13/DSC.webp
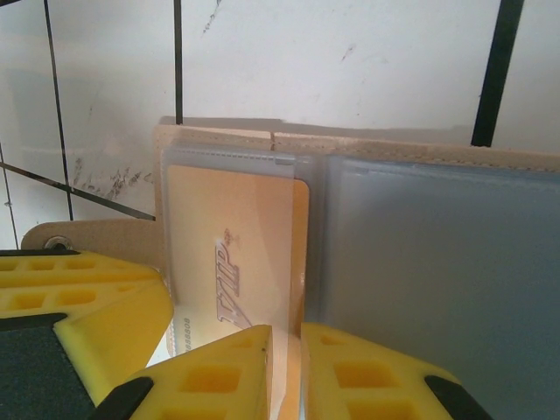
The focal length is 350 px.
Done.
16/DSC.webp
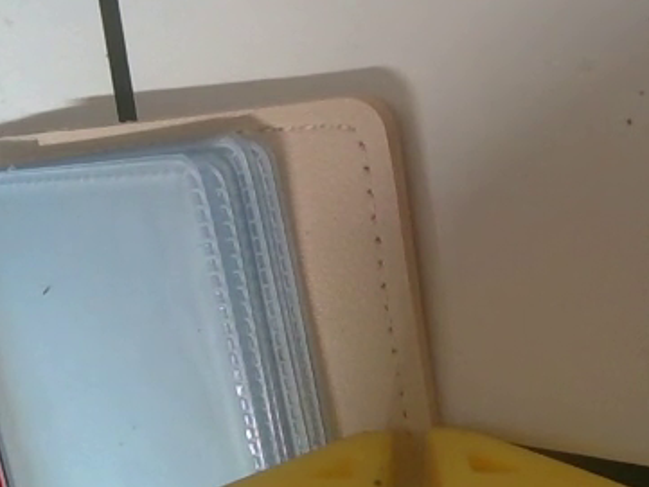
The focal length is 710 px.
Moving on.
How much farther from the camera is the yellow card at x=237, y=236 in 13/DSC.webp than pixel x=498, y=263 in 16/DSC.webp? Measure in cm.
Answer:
2.4 centimeters
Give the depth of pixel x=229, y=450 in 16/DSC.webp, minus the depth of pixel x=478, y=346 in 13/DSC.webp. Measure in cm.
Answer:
2.8 centimeters
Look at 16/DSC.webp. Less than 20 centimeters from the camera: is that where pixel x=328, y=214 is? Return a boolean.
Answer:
true
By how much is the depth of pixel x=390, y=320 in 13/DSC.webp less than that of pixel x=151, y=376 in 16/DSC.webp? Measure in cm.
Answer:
2.1 centimeters
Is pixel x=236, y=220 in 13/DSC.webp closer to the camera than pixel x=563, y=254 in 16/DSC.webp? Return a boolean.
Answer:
false
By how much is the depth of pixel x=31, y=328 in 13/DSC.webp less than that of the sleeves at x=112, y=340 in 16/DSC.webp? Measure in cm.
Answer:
2.6 centimeters
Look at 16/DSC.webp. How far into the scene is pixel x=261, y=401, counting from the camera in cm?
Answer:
9.8 centimeters
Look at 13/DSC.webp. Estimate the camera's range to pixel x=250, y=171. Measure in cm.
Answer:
10.0 centimeters
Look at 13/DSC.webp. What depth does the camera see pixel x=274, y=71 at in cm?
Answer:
10.0 centimeters
